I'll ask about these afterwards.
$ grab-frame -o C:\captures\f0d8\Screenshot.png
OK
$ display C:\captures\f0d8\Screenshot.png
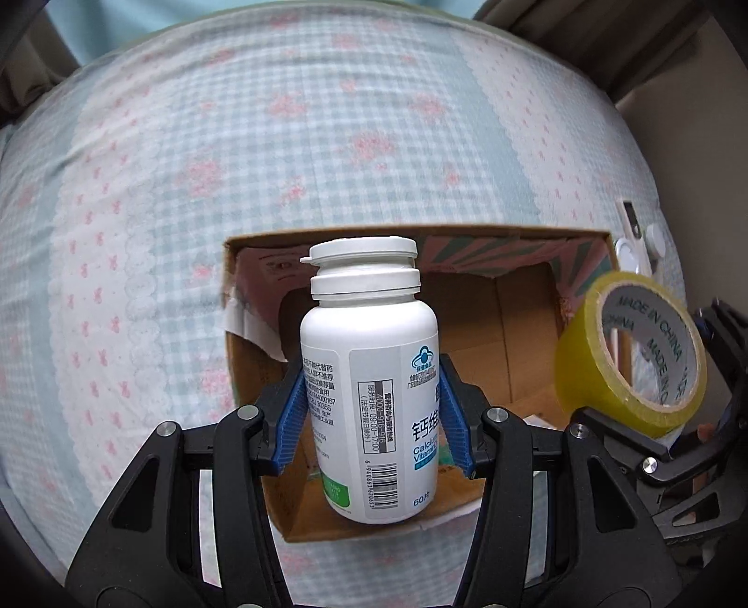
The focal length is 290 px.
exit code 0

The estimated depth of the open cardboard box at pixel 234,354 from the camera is 12.3 cm.
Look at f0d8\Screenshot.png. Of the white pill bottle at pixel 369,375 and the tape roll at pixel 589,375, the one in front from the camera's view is the white pill bottle.
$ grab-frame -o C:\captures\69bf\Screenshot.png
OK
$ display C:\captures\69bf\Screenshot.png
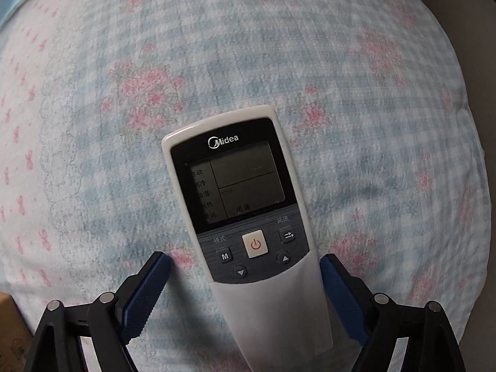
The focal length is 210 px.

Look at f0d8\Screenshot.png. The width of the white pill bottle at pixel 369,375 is 4.1 cm.
